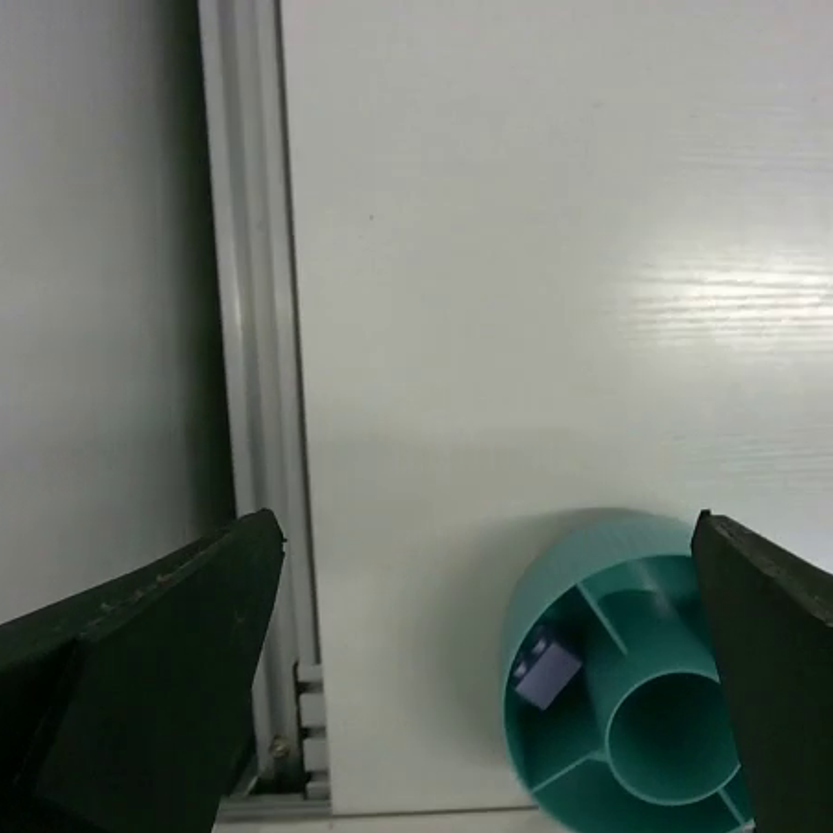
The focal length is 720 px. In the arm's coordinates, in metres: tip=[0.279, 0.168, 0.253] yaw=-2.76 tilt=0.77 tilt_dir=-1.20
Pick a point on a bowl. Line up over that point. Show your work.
Bowl: pixel (657, 773)
Where the gripper would land: (498, 428)
Gap right in the image ≈ 0.069 m
Gap up in the image ≈ -0.145 m
Image right, in the arm's axes = (cos(yaw), sin(yaw)) = (cos(-2.76), sin(-2.76)) = (-0.928, -0.372)
Image up, in the arm's axes = (-sin(yaw), cos(yaw)) = (0.372, -0.928)
Move = gap right · image right + gap up · image up = 0.069 · (-0.928, -0.372) + (-0.145) · (0.372, -0.928) = (-0.118, 0.109) m
Target = tip + move = (0.279, 0.168) + (-0.118, 0.109) = (0.161, 0.277) m
Length of the move = √((-0.118)² + 0.109²) = 0.161 m
Already lined up (within 0.02 m)? 0.161 ≥ 0.02, so no
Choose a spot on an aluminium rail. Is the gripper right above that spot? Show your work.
Aluminium rail: pixel (252, 368)
Where the gripper would land: (498, 428)
Gap right in the image ≈ -0.141 m
Gap up in the image ≈ 0.034 m
Image right, in the arm's axes = (cos(yaw), sin(yaw)) = (cos(-2.76), sin(-2.76)) = (-0.928, -0.372)
Image up, in the arm's axes = (-sin(yaw), cos(yaw)) = (0.372, -0.928)
Move = gap right · image right + gap up · image up = -0.141 · (-0.928, -0.372) + 0.034 · (0.372, -0.928) = (0.143, 0.021) m
Target = tip + move = (0.279, 0.168) + (0.143, 0.021) = (0.422, 0.189) m
Length of the move = √(0.143² + 0.021²) = 0.145 m
Lined up (within 0.02 m)? 0.145 ≥ 0.02, so no
